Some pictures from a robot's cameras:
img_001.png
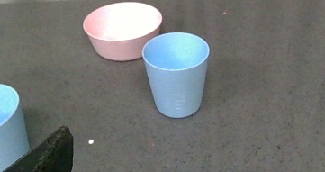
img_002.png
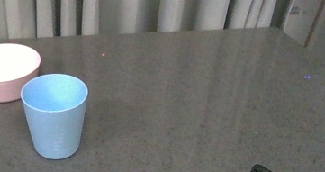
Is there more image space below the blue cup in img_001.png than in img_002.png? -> yes
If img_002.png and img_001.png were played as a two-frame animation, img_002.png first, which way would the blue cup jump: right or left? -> right
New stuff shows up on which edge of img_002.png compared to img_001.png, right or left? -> right
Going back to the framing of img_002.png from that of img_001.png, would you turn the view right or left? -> right
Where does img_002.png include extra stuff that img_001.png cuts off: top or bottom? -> top
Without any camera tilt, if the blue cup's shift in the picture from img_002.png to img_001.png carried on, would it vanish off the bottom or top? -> top
